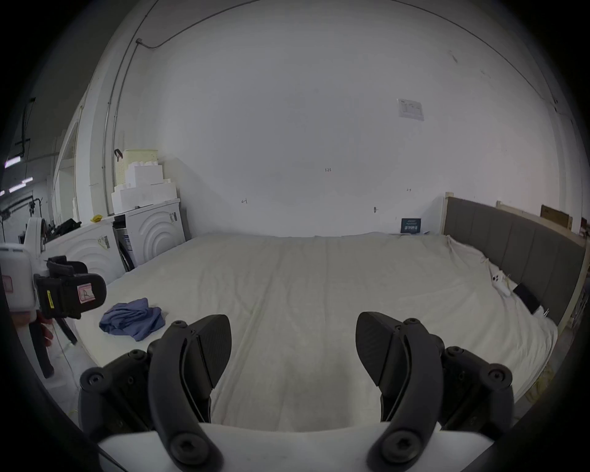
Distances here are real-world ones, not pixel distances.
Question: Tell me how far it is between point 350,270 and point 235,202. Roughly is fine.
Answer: approximately 3 ft

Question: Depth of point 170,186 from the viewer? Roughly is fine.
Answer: approximately 4 ft

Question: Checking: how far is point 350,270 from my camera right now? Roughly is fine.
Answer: approximately 2 ft

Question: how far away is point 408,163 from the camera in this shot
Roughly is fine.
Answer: approximately 3 ft

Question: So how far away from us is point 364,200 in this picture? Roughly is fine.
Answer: approximately 4 ft

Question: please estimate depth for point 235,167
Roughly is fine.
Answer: approximately 4 ft

